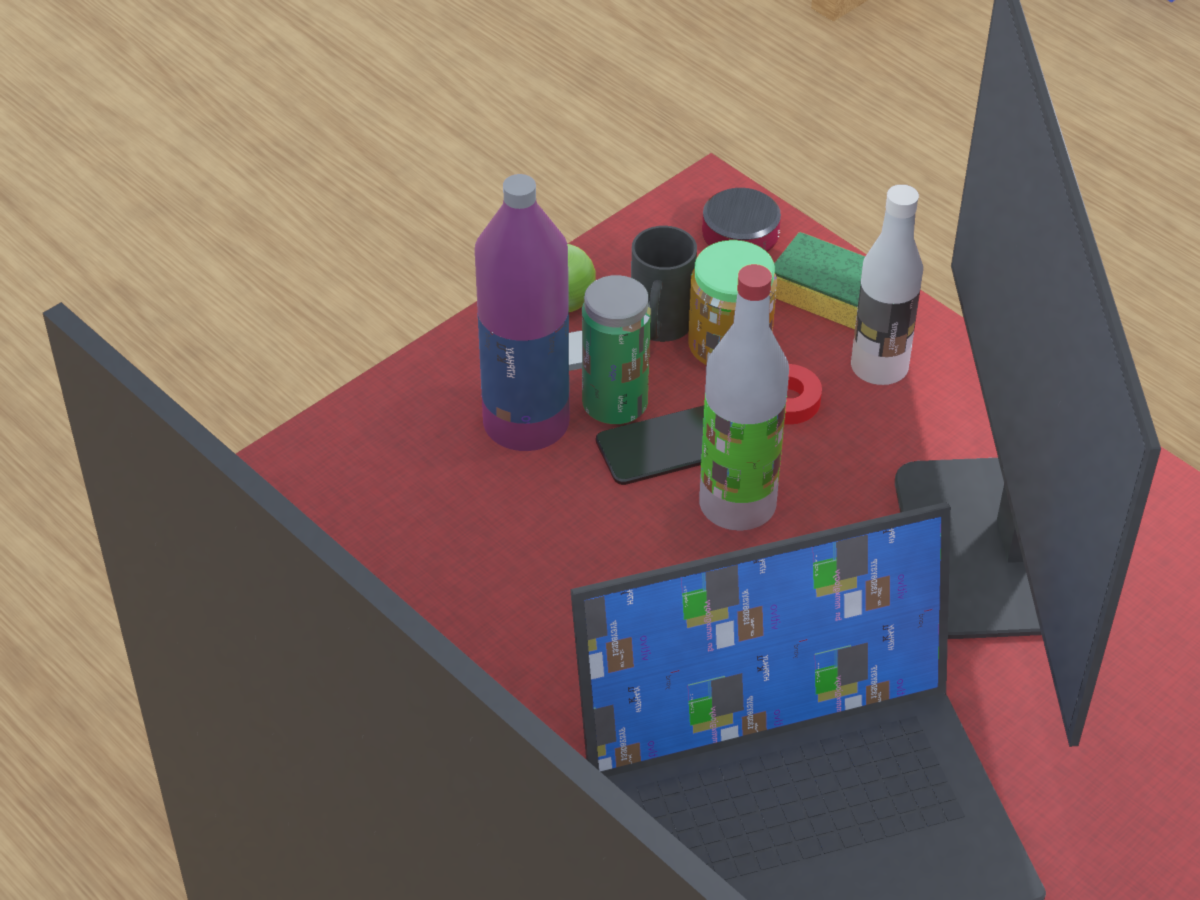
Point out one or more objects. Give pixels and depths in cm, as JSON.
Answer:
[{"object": "laptop", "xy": [800, 717], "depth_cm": 198.2}, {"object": "mug", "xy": [665, 278], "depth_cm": 227.4}]

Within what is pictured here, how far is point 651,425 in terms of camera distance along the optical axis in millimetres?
2247

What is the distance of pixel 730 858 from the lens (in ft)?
6.224

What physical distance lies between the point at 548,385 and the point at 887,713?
0.464 m

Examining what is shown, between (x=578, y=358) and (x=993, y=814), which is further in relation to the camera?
(x=578, y=358)

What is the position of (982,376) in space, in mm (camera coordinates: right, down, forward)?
(370, -71, 2153)

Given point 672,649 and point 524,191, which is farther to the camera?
point 524,191

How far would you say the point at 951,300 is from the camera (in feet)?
12.066

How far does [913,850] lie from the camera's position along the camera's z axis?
6.244 ft

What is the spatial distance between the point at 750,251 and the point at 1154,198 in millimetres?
1794

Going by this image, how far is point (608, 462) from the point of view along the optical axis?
221.3cm

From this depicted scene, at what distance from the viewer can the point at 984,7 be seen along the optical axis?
422.8 cm

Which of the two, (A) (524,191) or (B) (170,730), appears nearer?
(A) (524,191)

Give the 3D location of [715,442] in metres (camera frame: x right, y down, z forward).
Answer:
(0.108, -0.007, 2.089)

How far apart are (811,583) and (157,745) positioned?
847 millimetres

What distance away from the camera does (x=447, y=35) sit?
13.651ft

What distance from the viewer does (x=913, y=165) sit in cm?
391.2

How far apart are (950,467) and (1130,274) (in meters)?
1.638
